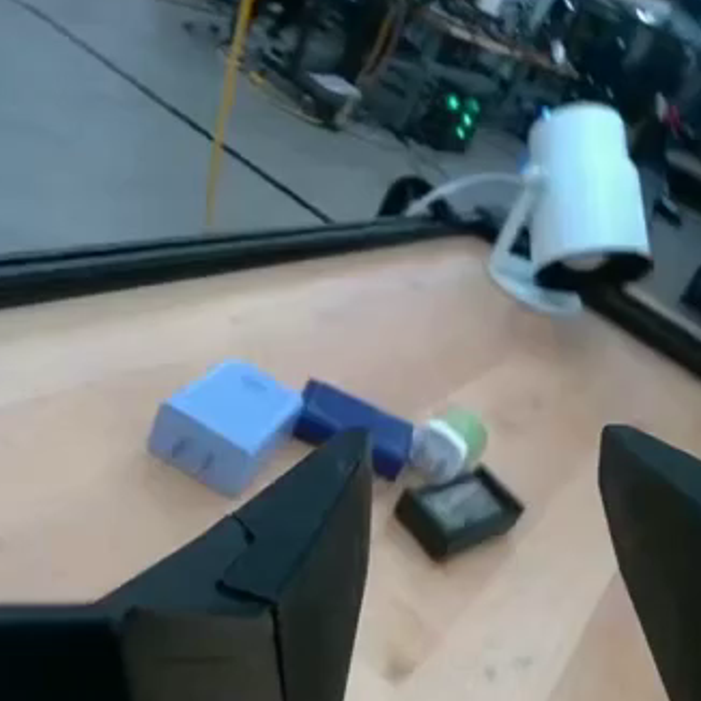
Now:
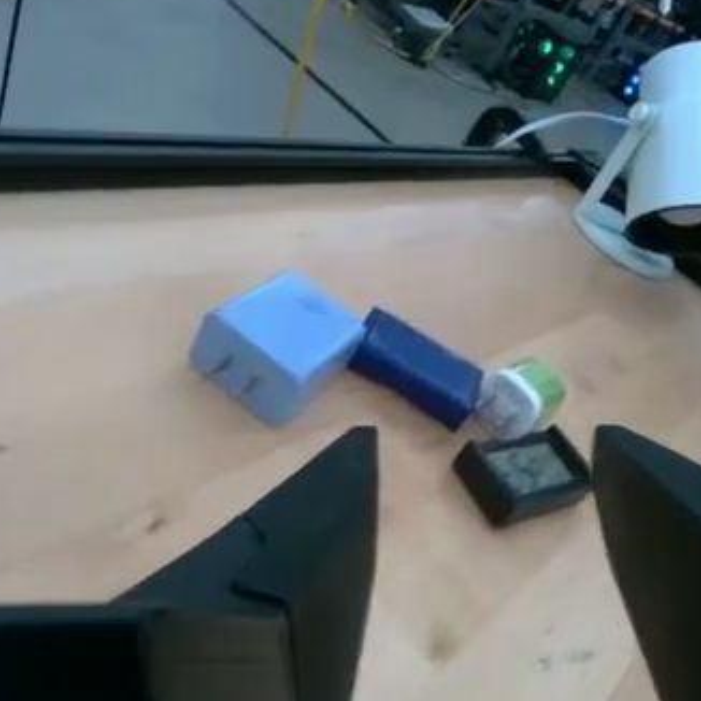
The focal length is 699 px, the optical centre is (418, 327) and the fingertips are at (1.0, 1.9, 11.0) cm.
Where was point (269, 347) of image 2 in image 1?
[219, 427]
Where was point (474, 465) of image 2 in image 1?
[412, 509]
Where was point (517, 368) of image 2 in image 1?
[443, 418]
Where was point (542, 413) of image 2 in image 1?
[469, 456]
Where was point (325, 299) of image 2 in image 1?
[265, 377]
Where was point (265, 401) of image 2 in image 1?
[221, 475]
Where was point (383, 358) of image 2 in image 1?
[323, 424]
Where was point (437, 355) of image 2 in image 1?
[371, 416]
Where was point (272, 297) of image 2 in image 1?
[218, 382]
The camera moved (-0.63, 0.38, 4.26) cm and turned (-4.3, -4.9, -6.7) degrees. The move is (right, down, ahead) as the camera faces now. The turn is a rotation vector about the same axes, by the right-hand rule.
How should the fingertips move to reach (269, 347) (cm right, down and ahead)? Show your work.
In image 1: (219, 427)
Lens distortion: small
Corrected for the turn = (219, 427) rotated by (4.3, 4.9, 6.7) degrees = (276, 353)
Disparity in x = 276 - 269 = 7 px, too small to triangulate
Depth by eye ≈ 25.9 cm
Right of the camera = (x - centre x) × depth / focal length = (269 - 418) × 25.9 / 699 = -5.5 cm
Down from the camera = (y - centre y) × depth / focal length = (347 - 327) × 25.9 / 699 = 0.7 cm
From the fingertips = (right, down, depth) - fingertips = (-5.5, 0.7, 25.9) - (1.0, 1.9, 11.0) = (-6.5, -1.2, 14.9) cm
Between the fingers? no
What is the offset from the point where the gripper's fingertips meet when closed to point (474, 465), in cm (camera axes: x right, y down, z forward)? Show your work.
In image 1: (412, 509)
Lens distortion: small
Corrected for the turn = (412, 509) rotated by (4.3, 4.9, 6.7) degrees = (454, 456)
Disparity in x = 454 - 474 = -20 px
Pixels from centre = 454 - 418 = 36 px
Depth = (focal length × move right - pixels from centre × move ahead) / disparity = (699 × (-0.63) - 36 × 4.26) / (-20) = (-440.37 - 153.36) / (-20) = -593.73 / (-20) = 29.7 cm
Right of the camera = (x - centre x) × depth / focal length = (474 - 418) × 29.7 / 699 = 2.4 cm
Down from the camera = (y - centre y) × depth / focal length = (465 - 327) × 29.7 / 699 = 5.9 cm
From the fingertips = (right, down, depth) - fingertips = (2.4, 5.9, 29.7) - (1.0, 1.9, 11.0) = (1.4, 4.0, 18.7) cm
Between the fingers? no
